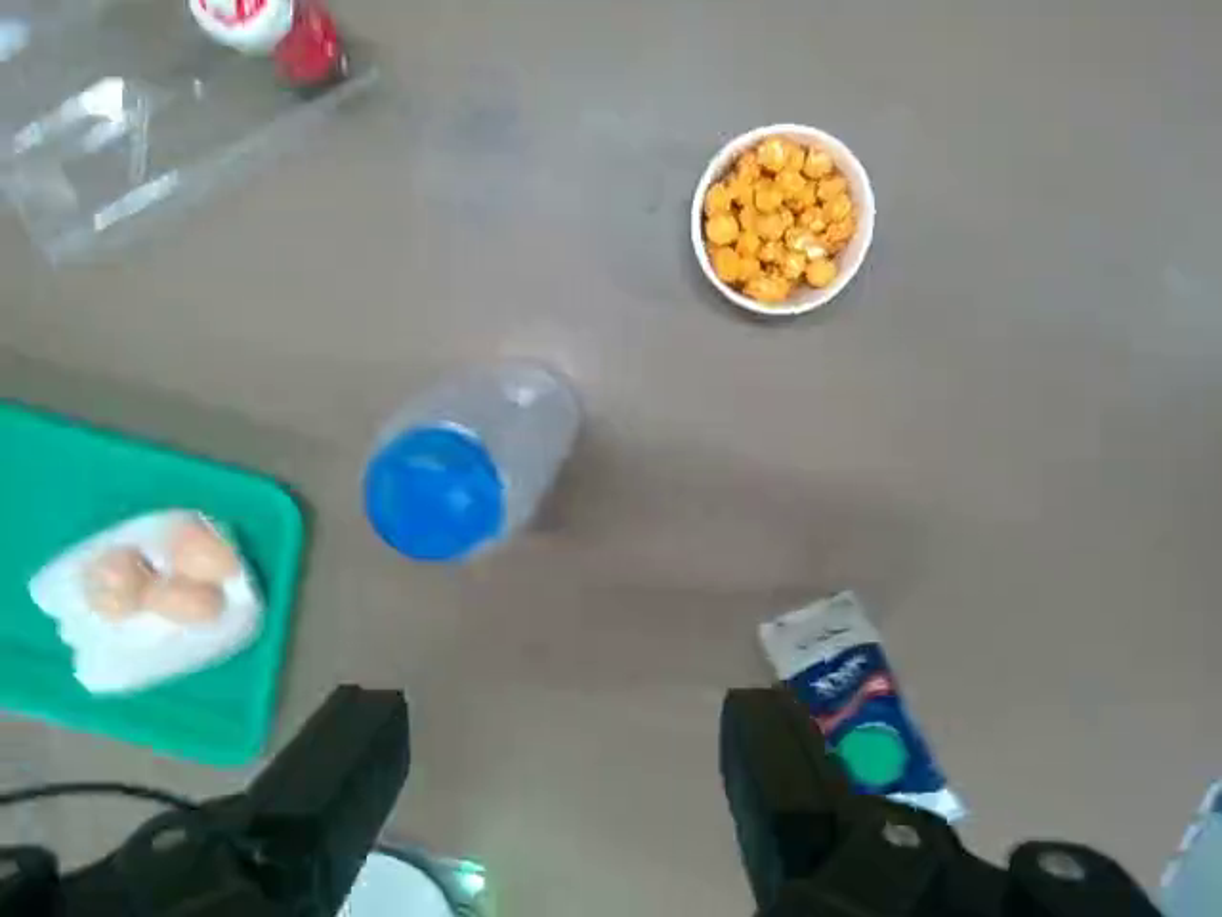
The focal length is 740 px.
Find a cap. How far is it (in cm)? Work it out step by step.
Position in the image: (434, 491)
Endpoints: (365, 493), (503, 493)
Apparent span = 503 - 365 = 138 px
Physical span: about 6.5 cm
Depth = focal length * physical span / apparent span = 740 * 6.5 / 138 = 34.9 cm
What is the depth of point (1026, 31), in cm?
50.0
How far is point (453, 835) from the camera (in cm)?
66.8
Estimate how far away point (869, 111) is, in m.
0.516
